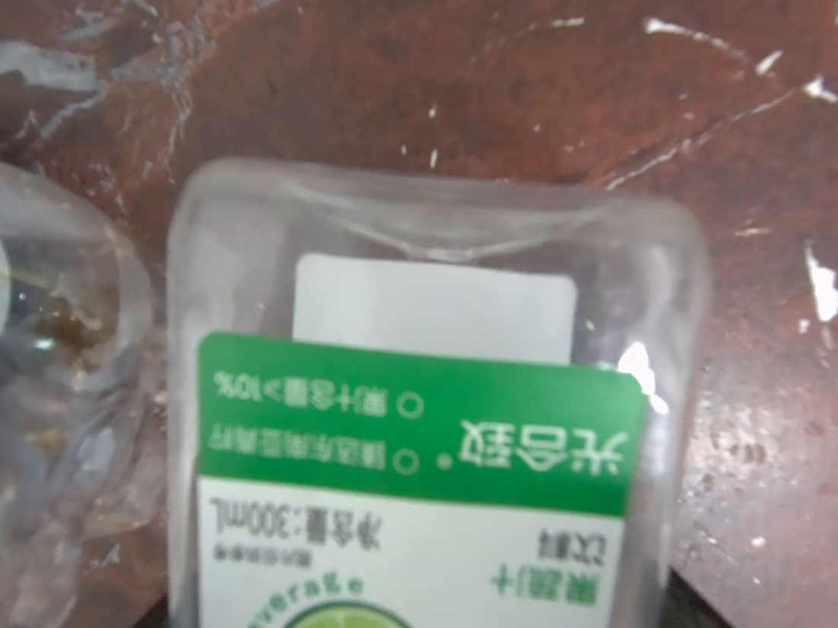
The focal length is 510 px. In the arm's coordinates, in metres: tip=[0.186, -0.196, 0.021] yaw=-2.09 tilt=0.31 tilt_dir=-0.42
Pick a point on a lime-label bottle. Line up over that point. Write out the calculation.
Lime-label bottle: at (414, 483)
Where the gripper would land: (428, 593)
Gap right in the picture ≈ 0.000 m
Gap up in the picture ≈ 0.037 m
Picture right, in the arm's axes = (cos(yaw), sin(yaw)) = (cos(-2.09), sin(-2.09)) = (-0.496, -0.868)
Picture up, in the arm's axes = (-sin(yaw), cos(yaw)) = (0.868, -0.496)
Move = gap right × picture right + gap up × picture up = 0.000 × (-0.496, -0.868) + 0.037 × (0.868, -0.496) = (0.032, -0.018) m
Goal = tip + move = (0.186, -0.196) + (0.032, -0.018) = (0.218, -0.214) m
Distance to move = √(0.032² + (-0.018)²) = 0.037 m
Lined up before the move (within 0.02 m)? 0.037 ≥ 0.02, so no
